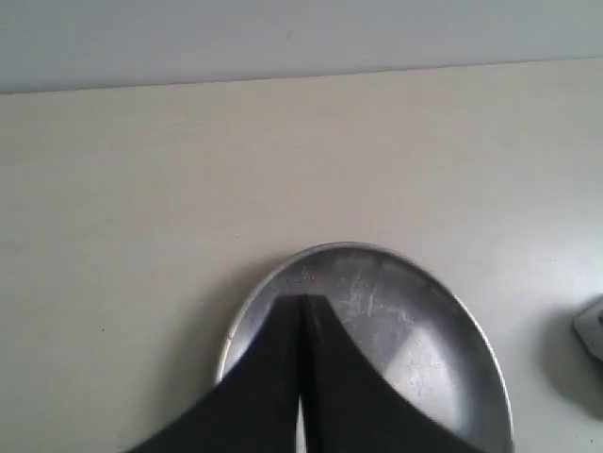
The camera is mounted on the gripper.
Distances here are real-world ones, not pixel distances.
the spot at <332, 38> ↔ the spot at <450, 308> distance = 220 millimeters.
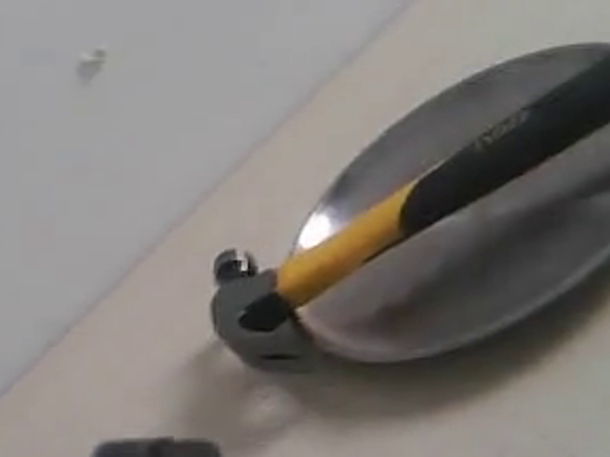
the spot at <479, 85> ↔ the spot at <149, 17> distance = 222 millimeters.
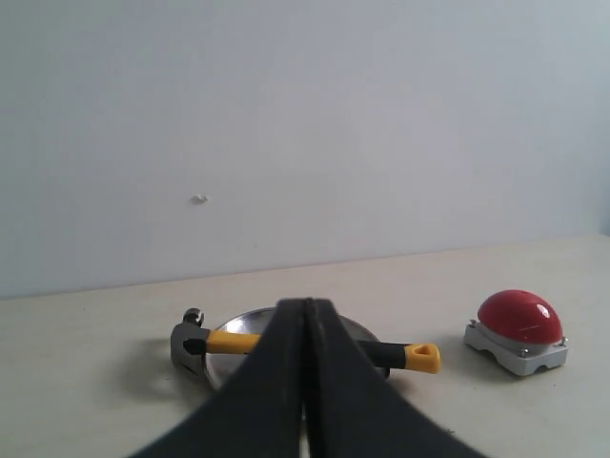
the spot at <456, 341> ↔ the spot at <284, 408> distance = 564 millimeters.
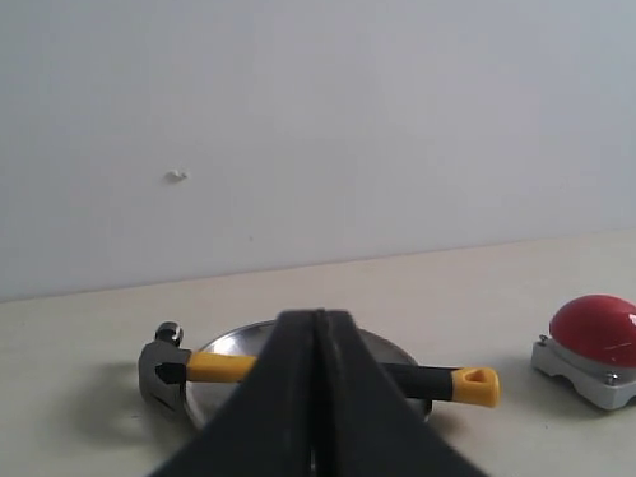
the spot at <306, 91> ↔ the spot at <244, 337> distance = 280 millimeters.
